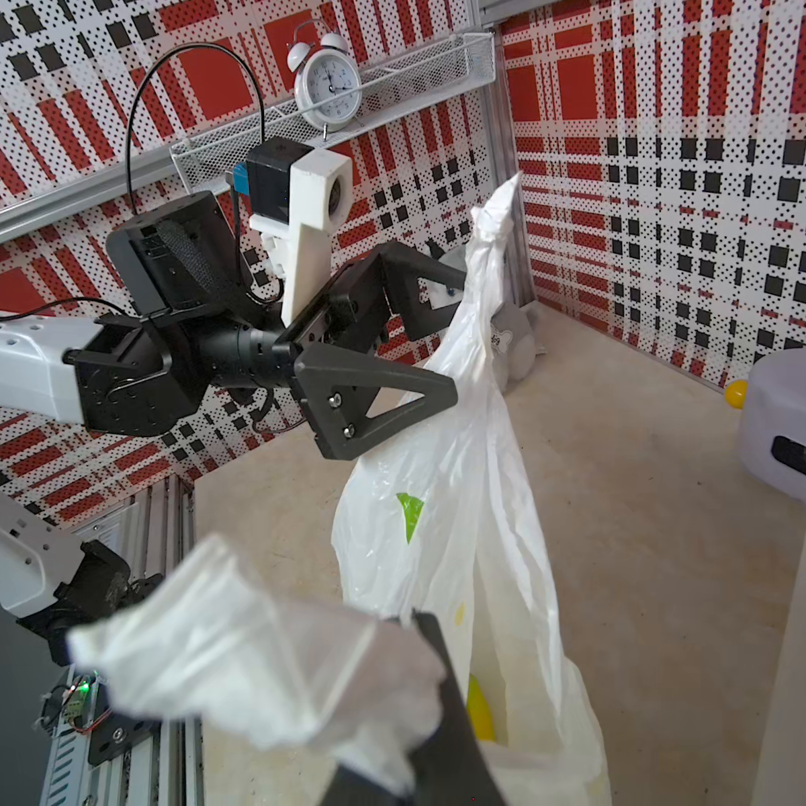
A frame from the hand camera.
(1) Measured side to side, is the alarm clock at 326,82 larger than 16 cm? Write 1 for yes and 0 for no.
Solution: 0
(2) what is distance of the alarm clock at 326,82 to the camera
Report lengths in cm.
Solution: 56.6 cm
